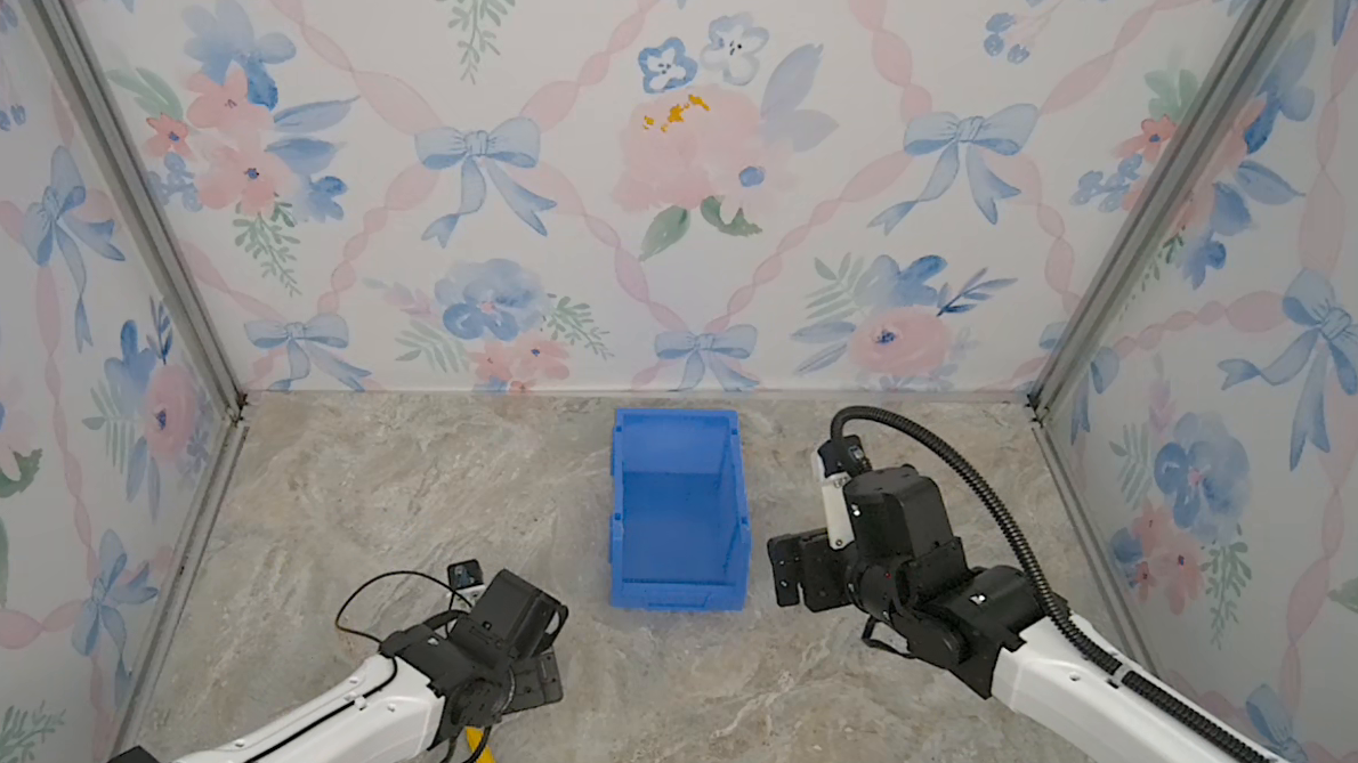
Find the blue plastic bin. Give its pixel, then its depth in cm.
(663, 462), 111.2 cm
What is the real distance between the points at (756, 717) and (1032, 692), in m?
0.416
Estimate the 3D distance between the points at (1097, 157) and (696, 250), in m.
0.463
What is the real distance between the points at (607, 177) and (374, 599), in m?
0.572
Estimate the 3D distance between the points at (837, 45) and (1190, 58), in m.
0.367
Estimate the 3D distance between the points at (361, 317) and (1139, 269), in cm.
99.1
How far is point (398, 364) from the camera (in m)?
1.221
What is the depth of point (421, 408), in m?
1.215
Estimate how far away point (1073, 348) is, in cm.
116.2
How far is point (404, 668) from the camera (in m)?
0.601
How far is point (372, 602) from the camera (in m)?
1.019
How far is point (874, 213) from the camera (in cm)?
103.8
